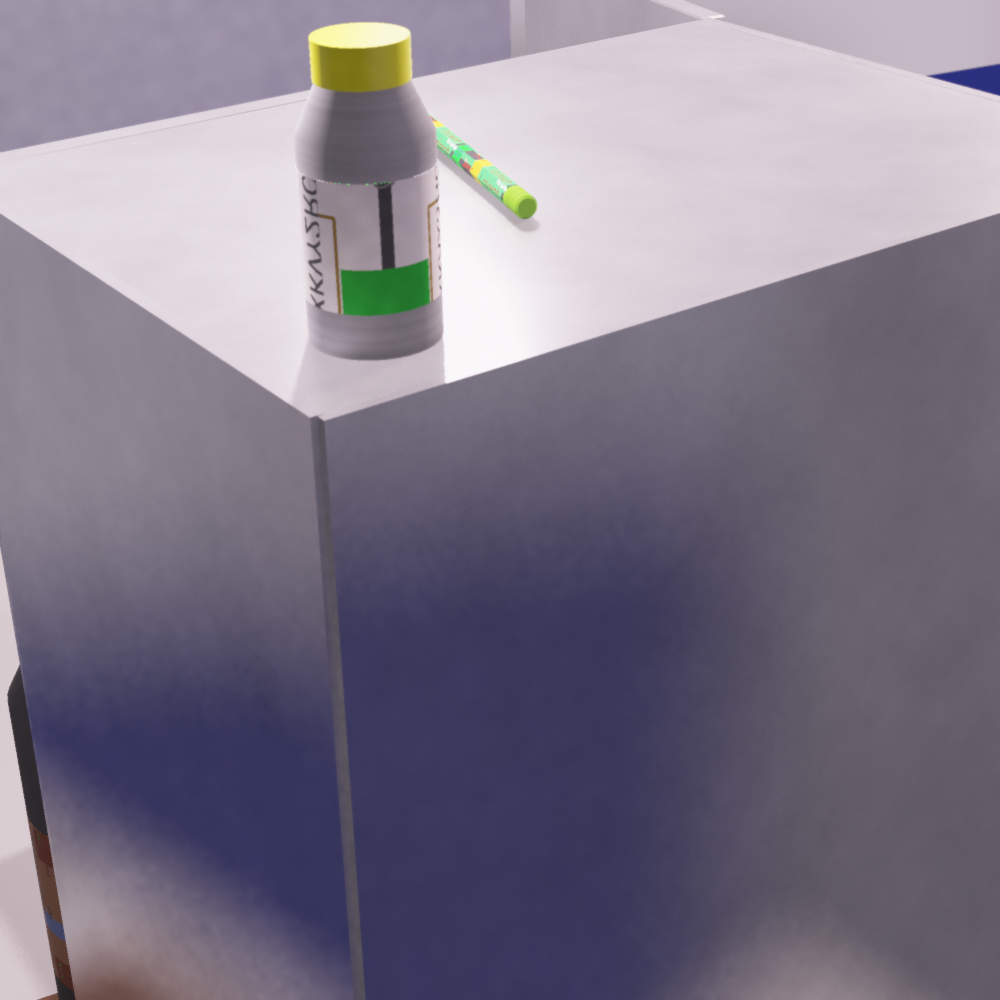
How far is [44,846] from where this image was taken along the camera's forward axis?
106.6 cm

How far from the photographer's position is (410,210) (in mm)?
561

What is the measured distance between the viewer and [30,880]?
1271mm

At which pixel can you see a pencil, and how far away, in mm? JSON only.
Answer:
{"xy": [485, 173], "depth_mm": 717}

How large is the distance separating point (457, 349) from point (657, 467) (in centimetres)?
8.8

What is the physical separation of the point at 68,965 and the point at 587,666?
1.909 ft

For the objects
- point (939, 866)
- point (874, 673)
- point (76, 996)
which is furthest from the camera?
point (76, 996)

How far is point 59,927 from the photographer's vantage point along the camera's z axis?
1093 millimetres

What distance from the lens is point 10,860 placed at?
129.0 cm

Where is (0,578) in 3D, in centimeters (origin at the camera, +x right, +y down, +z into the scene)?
(-43.9, 6.9, 163.8)

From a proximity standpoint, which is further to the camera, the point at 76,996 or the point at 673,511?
the point at 76,996

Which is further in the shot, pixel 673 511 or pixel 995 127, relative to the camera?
pixel 995 127

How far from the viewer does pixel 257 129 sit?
802mm

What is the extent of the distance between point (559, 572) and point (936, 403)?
0.180m

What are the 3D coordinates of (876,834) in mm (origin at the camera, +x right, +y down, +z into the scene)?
(160, 143, 794)

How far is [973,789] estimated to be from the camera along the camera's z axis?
0.827 m

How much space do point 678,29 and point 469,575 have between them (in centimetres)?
44.5

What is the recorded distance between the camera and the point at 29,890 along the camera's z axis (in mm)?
1261
